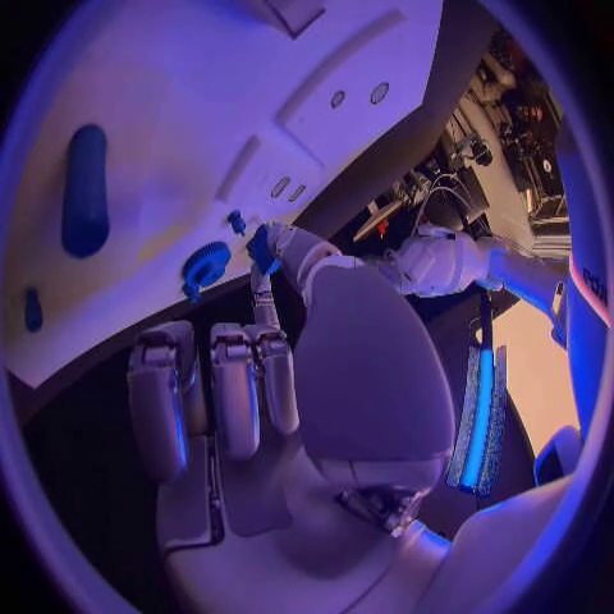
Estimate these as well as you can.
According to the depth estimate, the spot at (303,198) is 0.222 m from the camera.
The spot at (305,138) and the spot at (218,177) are 0.075 m apart.
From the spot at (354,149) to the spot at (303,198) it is 0.088 m.
